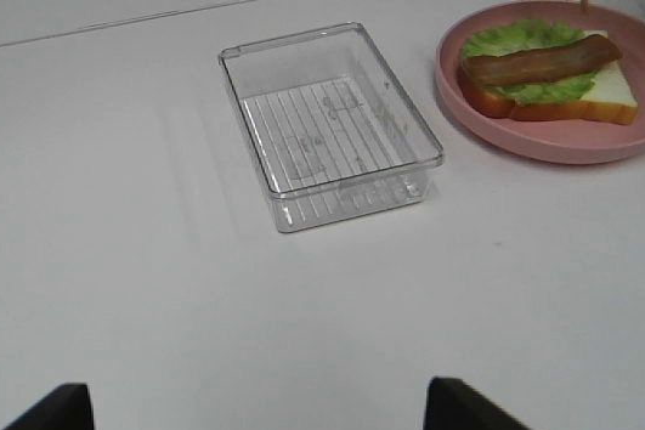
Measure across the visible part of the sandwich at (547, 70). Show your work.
Real span ≈ 13.6 cm
Endpoints: (459, 67), (622, 73)
Apparent span = √((622 - 459)² + (73 - 67)²) = 163 px
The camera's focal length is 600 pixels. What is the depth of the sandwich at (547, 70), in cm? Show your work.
Distance from the camera = focal length · real span / apparent span = 600 · 13.6 / 163 = 50.1 cm
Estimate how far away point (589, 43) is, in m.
0.520
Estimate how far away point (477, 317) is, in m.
0.408
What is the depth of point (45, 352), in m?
0.412
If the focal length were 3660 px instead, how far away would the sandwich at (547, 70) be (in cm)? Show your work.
Distance from the camera = focal length · real span / apparent span = 3660 · 13.6 / 163 = 305.4 cm
